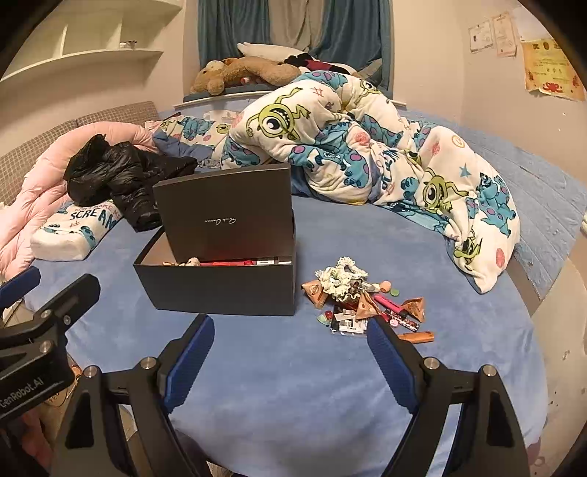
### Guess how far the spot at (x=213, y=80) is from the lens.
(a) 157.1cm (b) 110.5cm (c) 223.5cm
(b)

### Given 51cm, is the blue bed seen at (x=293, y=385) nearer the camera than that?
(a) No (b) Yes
(b)

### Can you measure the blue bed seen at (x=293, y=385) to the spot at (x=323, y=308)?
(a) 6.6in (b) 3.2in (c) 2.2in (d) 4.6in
(a)

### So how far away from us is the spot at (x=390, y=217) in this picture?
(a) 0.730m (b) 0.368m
(a)

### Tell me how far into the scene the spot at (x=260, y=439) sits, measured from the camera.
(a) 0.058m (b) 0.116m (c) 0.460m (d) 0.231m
(d)

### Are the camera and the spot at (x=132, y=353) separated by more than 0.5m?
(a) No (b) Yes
(a)

